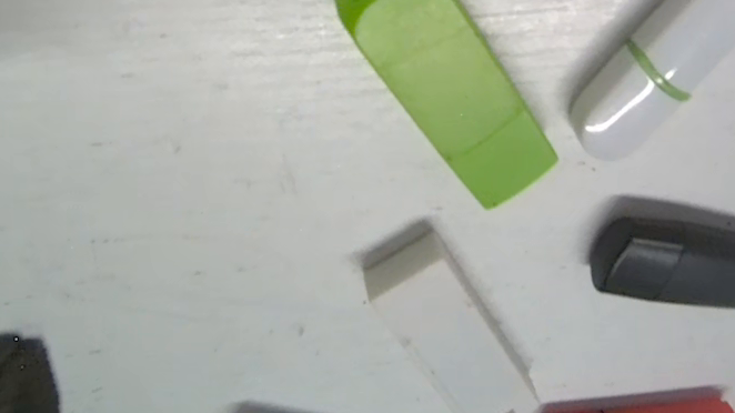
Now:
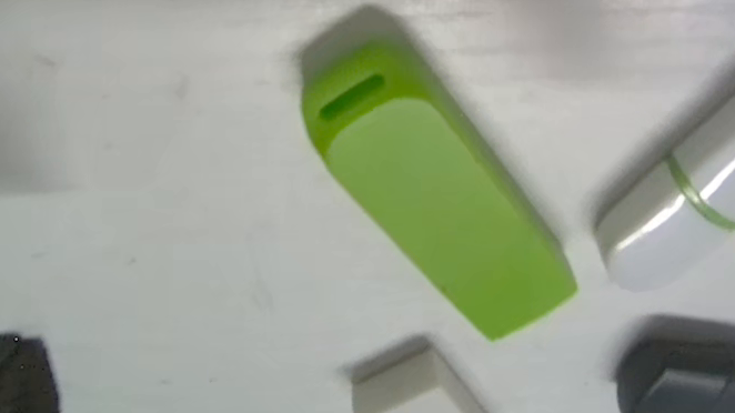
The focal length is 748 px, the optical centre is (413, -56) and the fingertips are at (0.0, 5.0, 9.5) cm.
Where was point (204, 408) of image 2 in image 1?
[233, 298]
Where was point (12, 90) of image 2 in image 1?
out of view
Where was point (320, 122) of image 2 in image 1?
[349, 1]
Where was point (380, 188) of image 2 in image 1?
[397, 66]
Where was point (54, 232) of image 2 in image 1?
[112, 121]
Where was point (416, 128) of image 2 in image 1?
[427, 10]
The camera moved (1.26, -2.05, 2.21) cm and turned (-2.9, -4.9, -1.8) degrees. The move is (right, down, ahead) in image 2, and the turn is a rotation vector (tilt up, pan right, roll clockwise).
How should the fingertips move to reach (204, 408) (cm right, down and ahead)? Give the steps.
Match in image 1: (233, 298)
Lens distortion: small
Corrected for the turn = (233, 298) rotated by (2.9, 4.9, 1.8) degrees = (293, 243)
Disparity in y = 243 - 408 = -165 px
Pixels from centre = 243 - (-56) = 299 px
Depth = (focal length × move down - pixels from centre × move ahead) / disparity = (748 × (-2.05) - 299 × 2.21) / (-165) = (-1533.4 - 660.79) / (-165) = -2194.19 / (-165) = 13.3 cm
Right of the camera ≈ -3.7 cm
Down from the camera ≈ 7.7 cm
Offset = (right, down, depth) - fingertips = (-3.7, 7.7, 13.3) - (0.0, 5.0, 9.5) = (-3.7, 2.7, 3.8) cm
Between the fingers? no
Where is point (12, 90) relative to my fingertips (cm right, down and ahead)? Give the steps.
Match in image 1: out of view, so can't triangulate
Estimated depth ≈ 10.2 cm
Right of the camera = (x - centre x) × depth / focal length = (12 - 413) × 10.2 / 748 = -5.5 cm
Down from the camera = (y - centre y) × depth / focal length = (90 - (-56)) × 10.2 / 748 = 2.0 cm
Offset = (right, down, depth) - fingertips = (-5.5, 2.0, 10.2) - (0.0, 5.0, 9.5) = (-5.5, -3.0, 0.7) cm
Between the fingers? no
